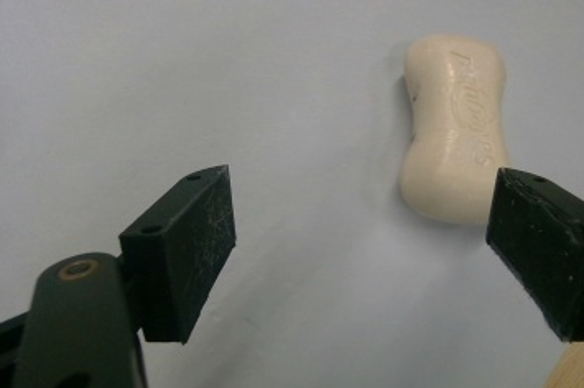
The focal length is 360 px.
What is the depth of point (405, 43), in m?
0.20
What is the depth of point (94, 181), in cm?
15.1
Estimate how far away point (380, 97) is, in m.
0.19
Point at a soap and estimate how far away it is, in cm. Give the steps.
Location: (453, 63)
Opposite edges: (452, 222), (460, 37)
Span in the image = √((460 − 452)² + (222 − 37)²) = 185 px
Physical span ≈ 8.6 cm
Distance = focal length × physical span ÷ span in the image = 360 × 8.6 ÷ 185 = 16.7 cm
